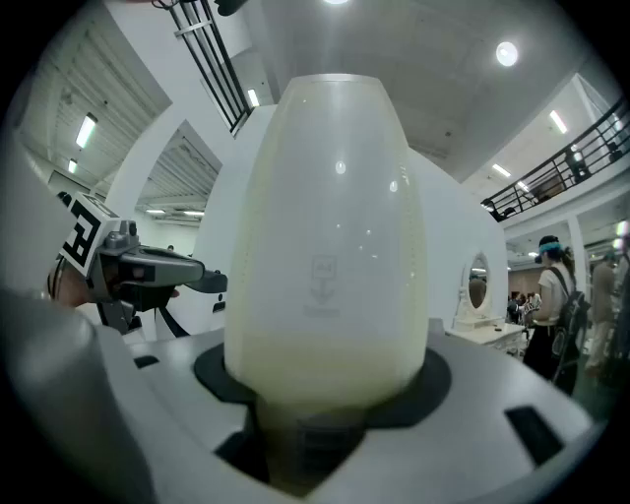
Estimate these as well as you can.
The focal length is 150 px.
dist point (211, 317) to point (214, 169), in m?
I get 1.90 meters.
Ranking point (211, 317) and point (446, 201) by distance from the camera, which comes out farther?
Point (446, 201) is the more distant one.
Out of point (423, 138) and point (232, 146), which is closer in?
That's point (232, 146).
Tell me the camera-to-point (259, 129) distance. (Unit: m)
Around 1.70 meters.
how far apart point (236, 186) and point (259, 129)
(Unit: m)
Straight line: 1.02 meters.
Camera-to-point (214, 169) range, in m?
About 1.66 meters from the camera.
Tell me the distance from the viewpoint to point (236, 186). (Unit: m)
It's roughly 1.50 meters from the lens.
